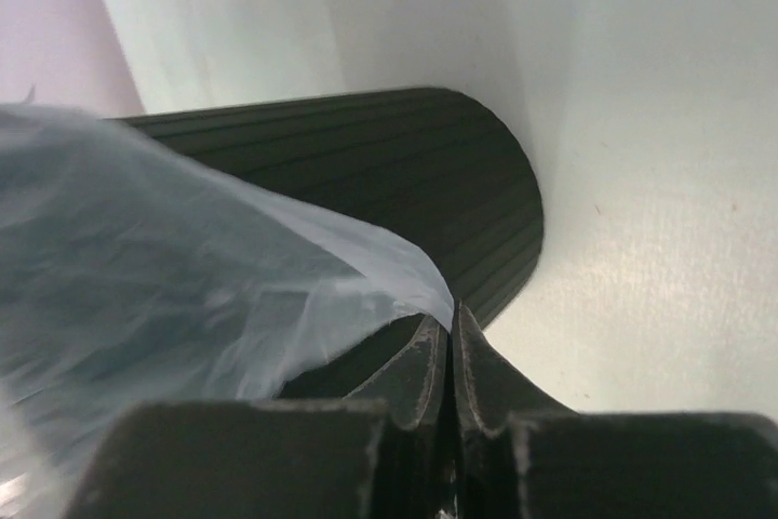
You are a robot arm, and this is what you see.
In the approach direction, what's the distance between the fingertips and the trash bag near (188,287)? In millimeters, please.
7
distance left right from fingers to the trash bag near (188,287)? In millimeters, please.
left 85
